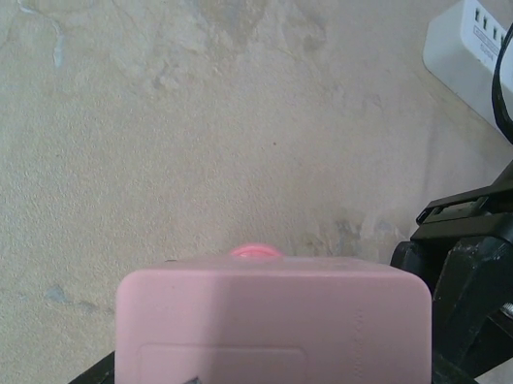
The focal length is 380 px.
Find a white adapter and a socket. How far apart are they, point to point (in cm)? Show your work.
White adapter: pixel (464, 36), depth ≈ 25.6 cm
Socket: pixel (271, 361), depth ≈ 6.8 cm
Offset in the image plane ≈ 20.5 cm
Depth offset = 25.6 − 6.8 = 18.8 cm
Straight-line distance = √(offset in the image plane² + depth offset²) = √(20.5² + 18.8²) = 27.8 cm
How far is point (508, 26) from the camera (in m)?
0.351
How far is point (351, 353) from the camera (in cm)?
6.9
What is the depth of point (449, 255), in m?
0.127
